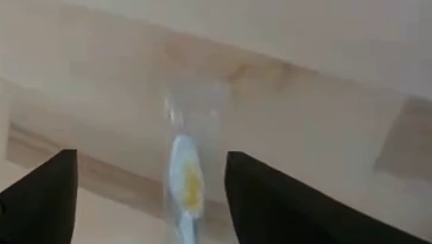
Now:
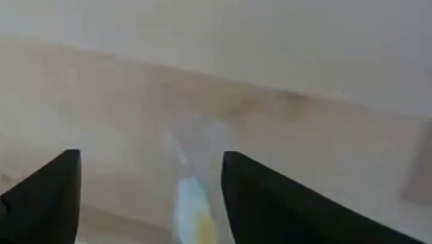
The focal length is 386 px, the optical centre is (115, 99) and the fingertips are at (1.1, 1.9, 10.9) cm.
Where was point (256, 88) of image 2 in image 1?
[252, 54]
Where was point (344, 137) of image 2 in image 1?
[329, 107]
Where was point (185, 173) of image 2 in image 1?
[180, 131]
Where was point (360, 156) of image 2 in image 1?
[341, 126]
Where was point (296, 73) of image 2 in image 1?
[290, 43]
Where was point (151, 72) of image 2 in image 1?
[155, 33]
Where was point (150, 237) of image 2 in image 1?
[141, 187]
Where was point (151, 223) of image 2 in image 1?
[143, 175]
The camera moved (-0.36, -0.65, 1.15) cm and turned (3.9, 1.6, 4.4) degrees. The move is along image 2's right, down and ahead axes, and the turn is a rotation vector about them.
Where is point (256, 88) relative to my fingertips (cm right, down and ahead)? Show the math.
In image 1: (252, 54)
Lens distortion: small
With the camera's turn undone = (252, 54) rotated by (-3.9, -1.6, -4.4) degrees = (236, 71)
Parallax in x = 236 - 256 = -20 px
Pixels from centre = 236 - 115 = 121 px
Depth = (focal length * move right - pixels from centre * move ahead) / parallax = (386 * (-0.36) - 121 * 1.15) / (-20) = (-138.96 - 139.15) / (-20) = -278.11 / (-20) = 13.9 cm
Right of the camera = (x - centre x) * depth / focal length = (256 - 115) * 13.9 / 386 = 5.1 cm
Down from the camera = (y - centre y) * depth / focal length = (88 - 99) * 13.9 / 386 = -0.4 cm
Offset = (right, down, depth) - fingertips = (5.1, -0.4, 13.9) - (1.1, 1.9, 10.9) = (4.0, -2.3, 3.0) cm
Is that point where the fingertips would close? no
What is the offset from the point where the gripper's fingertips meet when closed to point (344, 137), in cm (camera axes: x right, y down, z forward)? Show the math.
In image 1: (329, 107)
Lens distortion: small
With the camera's turn undone = (329, 107) rotated by (-3.9, -1.6, -4.4) degrees = (317, 117)
Parallax in x = 317 - 344 = -27 px
Pixels from centre = 317 - 115 = 202 px
Depth = (focal length * move right - pixels from centre * move ahead) / parallax = (386 * (-0.36) - 202 * 1.15) / (-27) = (-138.96 - 232.3) / (-27) = -371.26 / (-27) = 13.8 cm
Right of the camera = (x - centre x) * depth / focal length = (344 - 115) * 13.8 / 386 = 8.2 cm
Down from the camera = (y - centre y) * depth / focal length = (137 - 99) * 13.8 / 386 = 1.4 cm
Offset = (right, down, depth) - fingertips = (8.2, 1.4, 13.8) - (1.1, 1.9, 10.9) = (7.1, -0.5, 2.9) cm
Is that point where the fingertips would close? no
